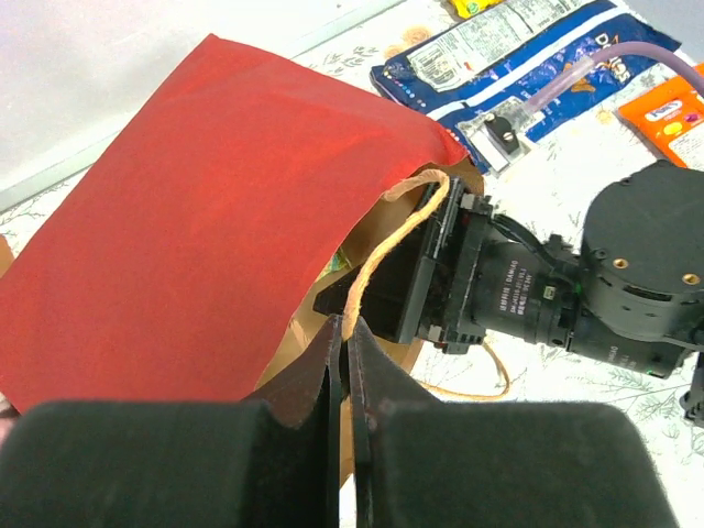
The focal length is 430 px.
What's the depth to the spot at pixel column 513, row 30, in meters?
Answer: 0.495 m
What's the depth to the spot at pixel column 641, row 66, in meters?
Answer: 0.487 m
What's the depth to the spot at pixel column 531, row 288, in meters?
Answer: 0.235 m
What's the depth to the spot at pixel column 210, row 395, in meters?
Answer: 0.212 m
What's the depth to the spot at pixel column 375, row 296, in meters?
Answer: 0.262 m
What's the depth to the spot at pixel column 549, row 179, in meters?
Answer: 0.464 m
